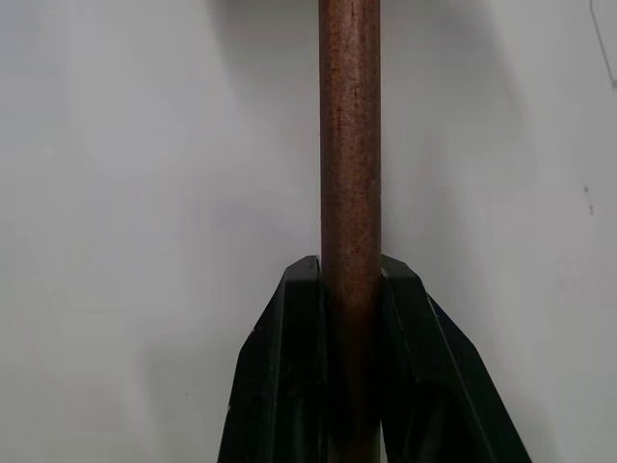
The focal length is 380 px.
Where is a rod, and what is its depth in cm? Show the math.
Location: (349, 145)
Edge pixels: (321, 231), (381, 231)
Size in pixels = 381 - 321 = 60 px
Actual size: about 1.2 cm
Depth = focal length * actual size / size in pixels = 380 * 1.2 / 60 = 7.6 cm
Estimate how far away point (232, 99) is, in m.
0.11
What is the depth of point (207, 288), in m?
0.11
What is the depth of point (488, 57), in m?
0.13
